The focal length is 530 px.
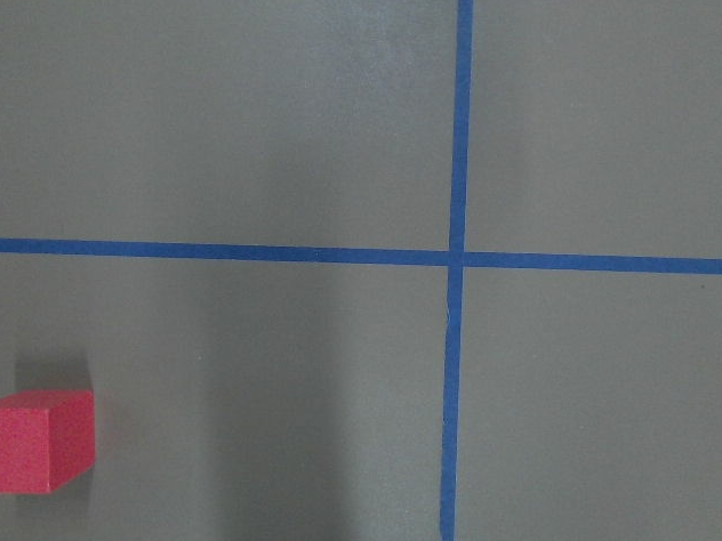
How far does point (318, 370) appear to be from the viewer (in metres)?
0.358

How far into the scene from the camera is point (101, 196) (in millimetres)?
360

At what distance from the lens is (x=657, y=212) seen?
0.349 m

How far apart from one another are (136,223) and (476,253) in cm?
23.2

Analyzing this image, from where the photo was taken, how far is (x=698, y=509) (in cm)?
35.1

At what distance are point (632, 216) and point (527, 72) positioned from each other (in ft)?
0.389

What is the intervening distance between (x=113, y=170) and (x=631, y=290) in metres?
0.358

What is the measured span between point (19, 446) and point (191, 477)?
0.349 feet

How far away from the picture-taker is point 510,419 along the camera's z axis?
35.4cm

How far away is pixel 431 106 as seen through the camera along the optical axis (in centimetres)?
35.3

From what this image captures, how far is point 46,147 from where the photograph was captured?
36.1 centimetres

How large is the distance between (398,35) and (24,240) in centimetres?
29.1

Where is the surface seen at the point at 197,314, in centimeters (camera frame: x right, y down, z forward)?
(-11.2, 3.0, 36.0)

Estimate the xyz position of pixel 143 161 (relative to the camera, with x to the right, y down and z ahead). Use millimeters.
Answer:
(-148, -74, 359)

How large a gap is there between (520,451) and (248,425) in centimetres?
18.5

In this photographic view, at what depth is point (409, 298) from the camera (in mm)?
355

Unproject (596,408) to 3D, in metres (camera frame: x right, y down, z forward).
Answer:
(0.158, 0.092, 0.353)

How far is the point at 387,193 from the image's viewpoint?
354 mm
